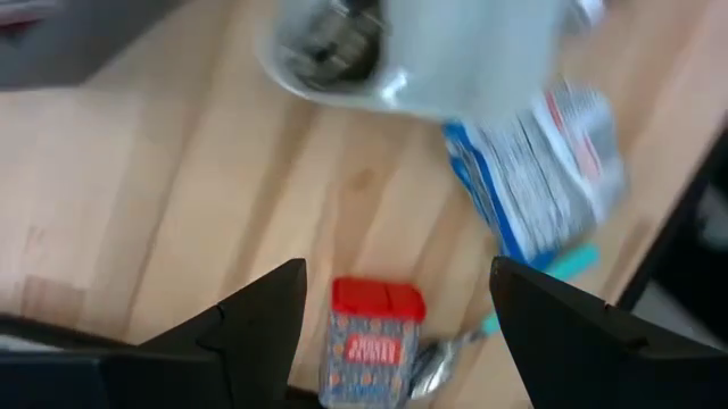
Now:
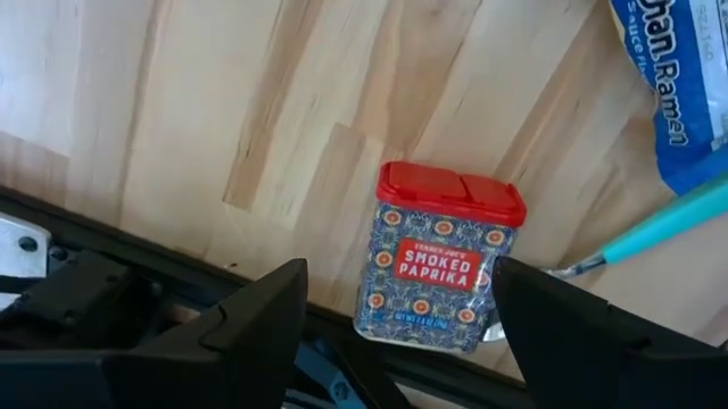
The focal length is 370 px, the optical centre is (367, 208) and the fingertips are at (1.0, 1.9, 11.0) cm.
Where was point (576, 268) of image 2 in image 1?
[470, 335]
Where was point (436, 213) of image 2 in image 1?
[369, 315]
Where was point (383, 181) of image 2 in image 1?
[334, 295]
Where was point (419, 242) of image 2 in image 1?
[360, 335]
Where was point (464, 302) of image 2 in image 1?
[394, 372]
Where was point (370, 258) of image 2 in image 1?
[329, 349]
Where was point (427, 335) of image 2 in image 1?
[371, 399]
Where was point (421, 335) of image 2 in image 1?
[367, 399]
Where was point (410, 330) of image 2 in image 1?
[359, 396]
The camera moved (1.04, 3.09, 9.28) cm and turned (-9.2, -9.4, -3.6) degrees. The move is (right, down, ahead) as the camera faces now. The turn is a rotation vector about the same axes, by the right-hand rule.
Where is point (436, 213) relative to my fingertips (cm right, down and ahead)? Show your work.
Match in image 1: (369, 315)
Lens distortion: small
Corrected for the turn = (369, 315) rotated by (9.2, 9.4, 3.6) degrees = (425, 256)
Shift in y = 256 - 213 = 43 px
Pixels from centre = 256 - 208 = 48 px
Depth = (focal length * move down - pixels from centre * move ahead) / shift = (370 * 3.09 - 48 * 9.28) / 43 = (1143.3 - 445.44) / 43 = 697.86 / 43 = 16.2 cm
Right of the camera = (x - centre x) * depth / focal length = (436 - 367) * 16.2 / 370 = 3.0 cm
Down from the camera = (y - centre y) * depth / focal length = (213 - 208) * 16.2 / 370 = 0.2 cm
Offset = (right, down, depth) - fingertips = (3.0, 0.2, 16.2) - (1.0, 1.9, 11.0) = (2.0, -1.7, 5.2) cm
Is that point where the fingertips would close? no
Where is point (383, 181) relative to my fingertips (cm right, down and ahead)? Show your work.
Match in image 1: (334, 295)
Lens distortion: small
Corrected for the turn = (334, 295) rotated by (9.2, 9.4, 3.6) degrees = (392, 234)
Shift in y = 234 - 181 = 53 px
Pixels from centre = 234 - 208 = 26 px
Depth = (focal length * move down - pixels from centre * move ahead) / shift = (370 * 3.09 - 26 * 9.28) / 53 = (1143.3 - 241.28) / 53 = 902.02 / 53 = 17.0 cm
Right of the camera = (x - centre x) * depth / focal length = (383 - 367) * 17.0 / 370 = 0.7 cm
Down from the camera = (y - centre y) * depth / focal length = (181 - 208) * 17.0 / 370 = -1.2 cm
Offset = (right, down, depth) - fingertips = (0.7, -1.2, 17.0) - (1.0, 1.9, 11.0) = (-0.3, -3.1, 6.0) cm
Is that point where the fingertips would close? no
